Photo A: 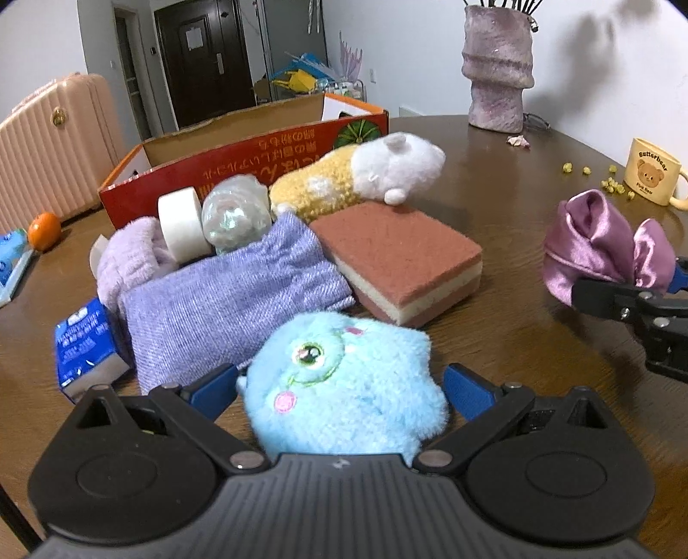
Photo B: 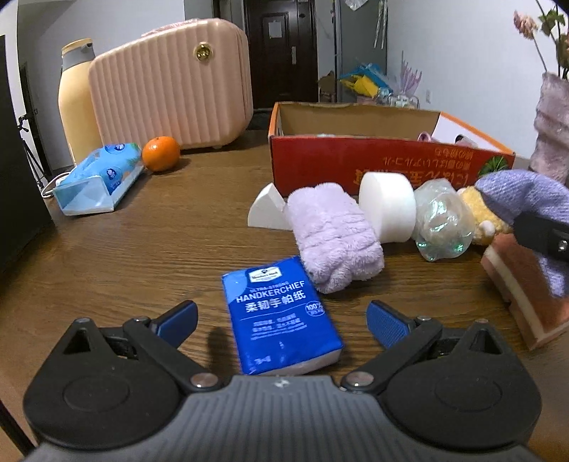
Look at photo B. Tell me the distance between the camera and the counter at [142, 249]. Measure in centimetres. roughly 23.7 cm
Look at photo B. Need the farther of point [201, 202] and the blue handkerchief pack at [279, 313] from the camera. point [201, 202]
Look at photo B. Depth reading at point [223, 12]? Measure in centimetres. roughly 279.1 cm
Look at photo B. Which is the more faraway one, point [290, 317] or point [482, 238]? point [482, 238]
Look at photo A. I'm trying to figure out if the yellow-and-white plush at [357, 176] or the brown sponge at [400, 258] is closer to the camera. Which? the brown sponge
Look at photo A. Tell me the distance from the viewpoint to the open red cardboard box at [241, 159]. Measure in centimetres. roughly 29.7 cm
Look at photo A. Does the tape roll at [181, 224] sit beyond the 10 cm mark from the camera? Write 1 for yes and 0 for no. 1
